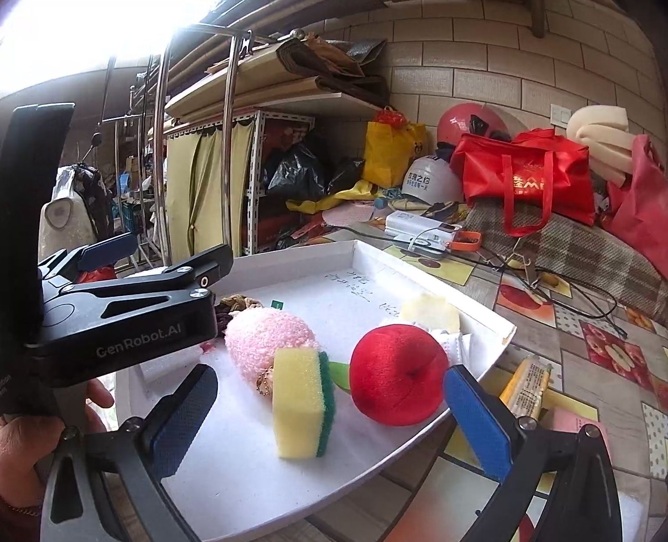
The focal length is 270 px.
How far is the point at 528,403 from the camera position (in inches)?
4.55

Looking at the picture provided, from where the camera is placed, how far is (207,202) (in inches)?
46.22

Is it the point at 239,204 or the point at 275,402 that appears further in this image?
the point at 239,204

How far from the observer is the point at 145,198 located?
210.3cm

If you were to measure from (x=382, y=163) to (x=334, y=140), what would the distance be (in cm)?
42.7

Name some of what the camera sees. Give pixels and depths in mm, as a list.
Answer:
- yellow-and-green sponge (302, 402): 110 mm
- yellow packet (529, 386): 128 mm
- tray (255, 485): 110 mm
- pink ball (268, 338): 169 mm
- red apple (396, 374): 140 mm

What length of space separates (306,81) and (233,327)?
711mm

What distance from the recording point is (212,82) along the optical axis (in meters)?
0.728

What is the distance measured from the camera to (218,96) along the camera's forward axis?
0.818 meters

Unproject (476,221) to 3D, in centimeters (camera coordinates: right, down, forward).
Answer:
(37.0, -13.3, 62.8)

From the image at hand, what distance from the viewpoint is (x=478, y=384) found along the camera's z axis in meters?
0.085

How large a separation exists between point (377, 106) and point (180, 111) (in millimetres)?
964

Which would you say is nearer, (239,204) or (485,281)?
(485,281)

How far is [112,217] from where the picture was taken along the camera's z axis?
4.375 ft

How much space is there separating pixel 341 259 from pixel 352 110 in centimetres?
75.3

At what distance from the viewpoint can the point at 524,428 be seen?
0.058 meters

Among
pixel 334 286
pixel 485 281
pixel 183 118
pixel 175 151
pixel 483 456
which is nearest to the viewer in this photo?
pixel 483 456

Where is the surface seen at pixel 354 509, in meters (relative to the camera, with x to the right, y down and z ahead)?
(0.012, 0.131, 0.105)
